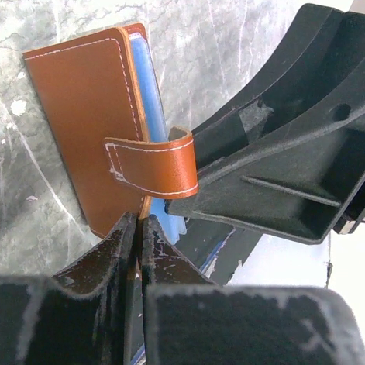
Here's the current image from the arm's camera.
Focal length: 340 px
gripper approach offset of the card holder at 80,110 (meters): 0.039
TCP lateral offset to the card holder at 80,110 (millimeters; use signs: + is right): -28
